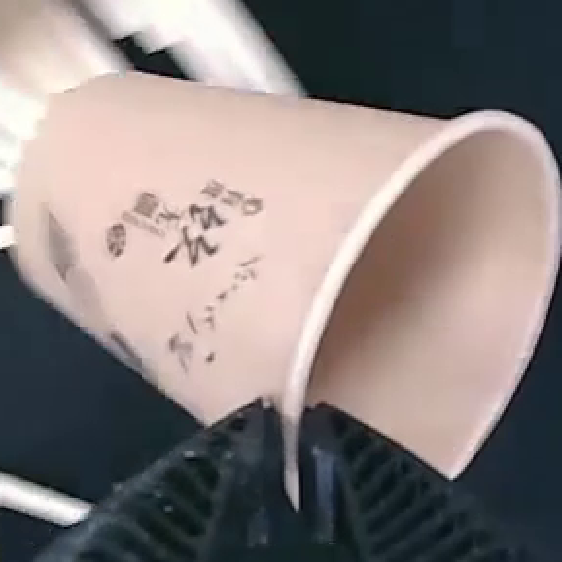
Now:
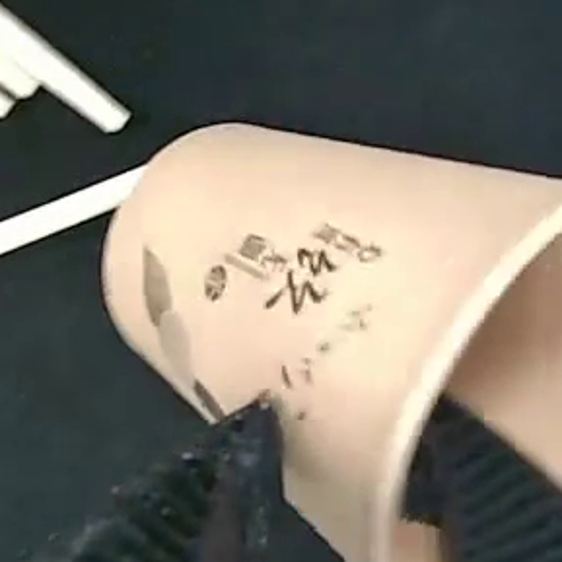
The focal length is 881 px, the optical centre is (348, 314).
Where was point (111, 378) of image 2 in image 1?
hidden
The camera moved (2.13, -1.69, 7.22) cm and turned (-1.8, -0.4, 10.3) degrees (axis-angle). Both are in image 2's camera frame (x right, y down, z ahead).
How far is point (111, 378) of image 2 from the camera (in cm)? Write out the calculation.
Match in image 1: hidden, so can't triangulate
Estimated depth: about 19.0 cm
